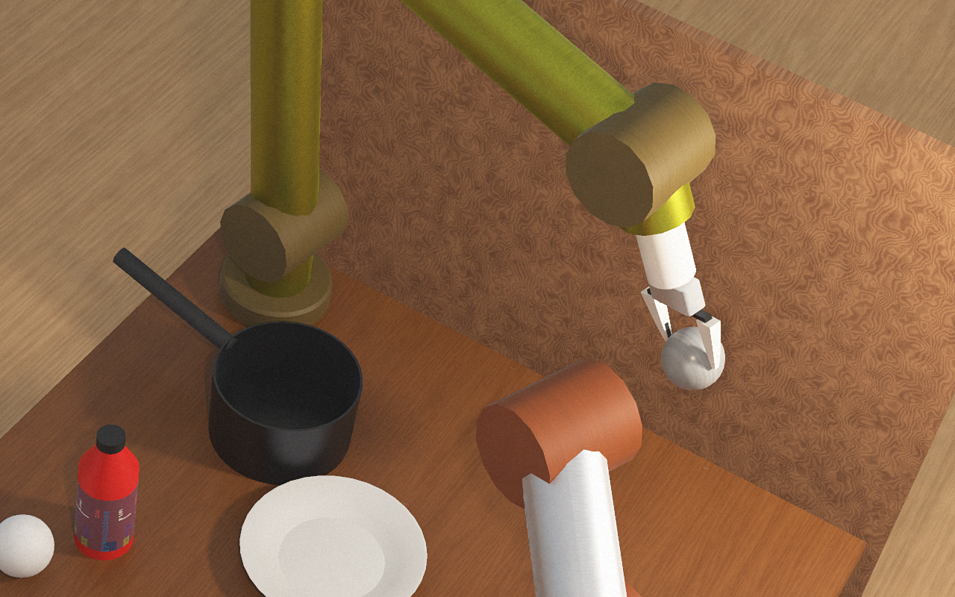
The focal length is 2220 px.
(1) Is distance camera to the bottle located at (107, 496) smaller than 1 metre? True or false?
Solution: False
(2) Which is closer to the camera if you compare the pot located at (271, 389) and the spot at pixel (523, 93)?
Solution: The spot at pixel (523, 93)
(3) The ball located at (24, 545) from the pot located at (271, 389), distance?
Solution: 0.40 metres
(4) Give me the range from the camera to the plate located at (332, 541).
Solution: 2.46 metres
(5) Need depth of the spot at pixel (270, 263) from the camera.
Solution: 2.60 metres
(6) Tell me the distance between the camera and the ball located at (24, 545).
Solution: 2.32 metres
